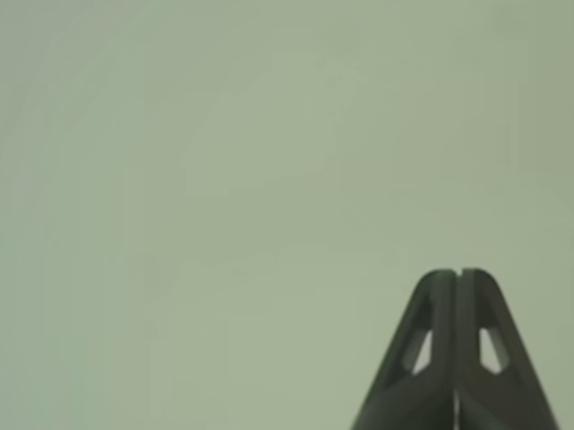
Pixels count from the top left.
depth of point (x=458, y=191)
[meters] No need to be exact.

0.57 meters

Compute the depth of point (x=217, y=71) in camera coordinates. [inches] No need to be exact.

22 inches

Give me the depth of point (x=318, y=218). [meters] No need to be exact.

0.59 meters

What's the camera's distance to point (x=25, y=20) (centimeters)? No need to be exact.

57 centimeters

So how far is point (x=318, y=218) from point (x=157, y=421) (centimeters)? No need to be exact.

26 centimeters

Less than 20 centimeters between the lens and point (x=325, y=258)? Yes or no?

no

